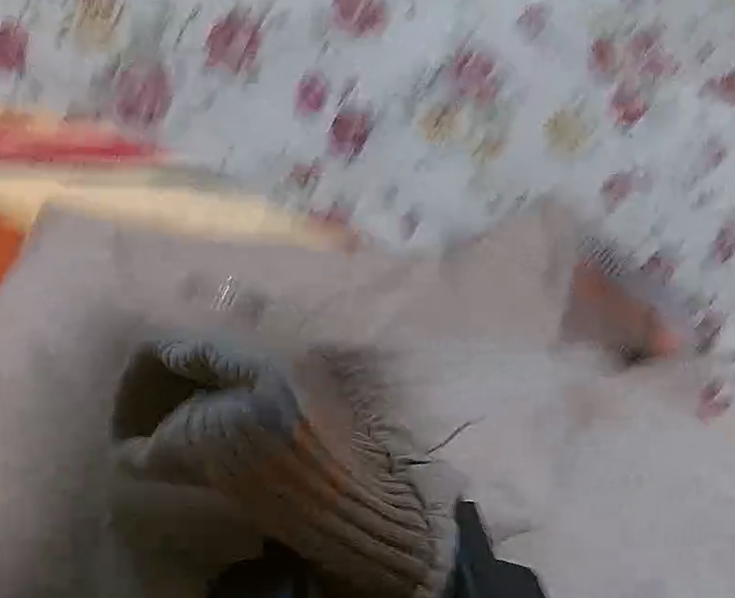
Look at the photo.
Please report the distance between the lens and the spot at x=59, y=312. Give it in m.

roughly 0.16 m

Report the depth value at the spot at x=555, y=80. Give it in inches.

roughly 11 in

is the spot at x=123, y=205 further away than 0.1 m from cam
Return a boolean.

true

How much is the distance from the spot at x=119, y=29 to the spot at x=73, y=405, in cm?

roughly 18 cm

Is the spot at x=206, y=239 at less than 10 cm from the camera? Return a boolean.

false

